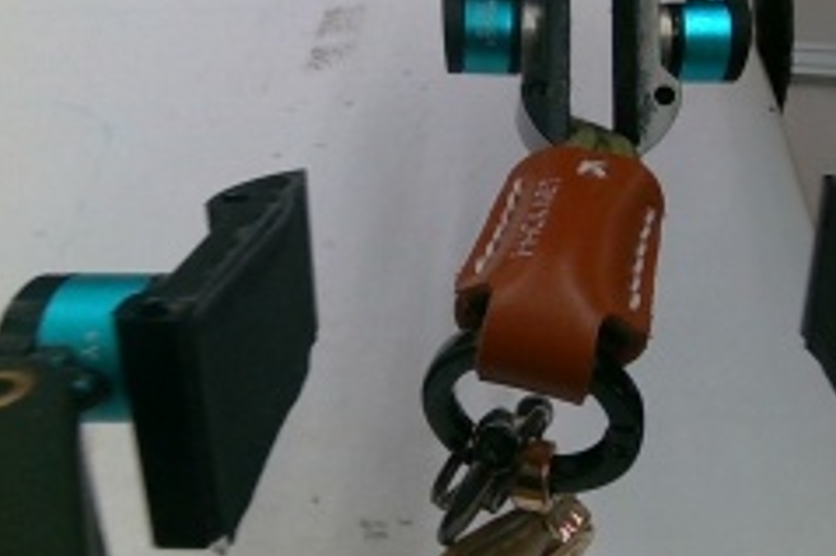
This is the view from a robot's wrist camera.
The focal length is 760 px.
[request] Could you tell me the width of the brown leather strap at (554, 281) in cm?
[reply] 2.4 cm
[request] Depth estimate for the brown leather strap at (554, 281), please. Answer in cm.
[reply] 9.1 cm
